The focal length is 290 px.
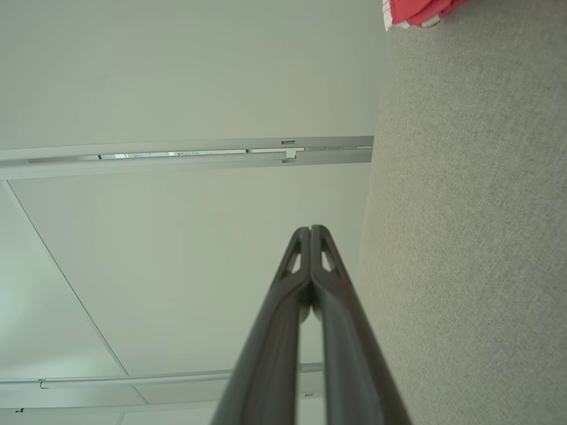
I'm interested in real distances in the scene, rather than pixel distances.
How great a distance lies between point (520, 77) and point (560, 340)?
0.14 m

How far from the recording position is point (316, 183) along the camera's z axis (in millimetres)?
770

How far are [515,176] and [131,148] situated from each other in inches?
29.59

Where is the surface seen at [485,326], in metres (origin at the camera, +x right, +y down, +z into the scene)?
(0.131, 0.074, 0.180)

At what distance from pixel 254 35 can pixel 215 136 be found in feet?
0.77

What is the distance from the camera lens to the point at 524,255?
0.487 ft

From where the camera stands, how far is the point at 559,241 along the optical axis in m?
0.13

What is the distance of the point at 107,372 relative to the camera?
1131 millimetres

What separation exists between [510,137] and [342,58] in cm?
56.2

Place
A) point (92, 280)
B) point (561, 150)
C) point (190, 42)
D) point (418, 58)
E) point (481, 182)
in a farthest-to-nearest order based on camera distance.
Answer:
point (92, 280), point (190, 42), point (418, 58), point (481, 182), point (561, 150)

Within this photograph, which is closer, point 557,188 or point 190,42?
point 557,188

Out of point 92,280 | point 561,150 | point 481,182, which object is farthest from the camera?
point 92,280

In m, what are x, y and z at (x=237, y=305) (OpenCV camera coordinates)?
(-0.146, 0.297, 0.940)

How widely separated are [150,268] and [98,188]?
0.26 m

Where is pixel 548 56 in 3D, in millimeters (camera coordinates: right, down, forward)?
(126, -74, 127)

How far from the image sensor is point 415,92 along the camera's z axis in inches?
10.12

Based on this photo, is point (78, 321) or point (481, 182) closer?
point (481, 182)

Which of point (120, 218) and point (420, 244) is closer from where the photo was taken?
point (420, 244)

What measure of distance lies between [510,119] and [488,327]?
0.13 m

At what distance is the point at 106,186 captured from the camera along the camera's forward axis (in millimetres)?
752

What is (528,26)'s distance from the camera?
0.443 ft

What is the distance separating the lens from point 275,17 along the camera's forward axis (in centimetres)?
58.8

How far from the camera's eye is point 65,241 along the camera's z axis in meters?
0.81
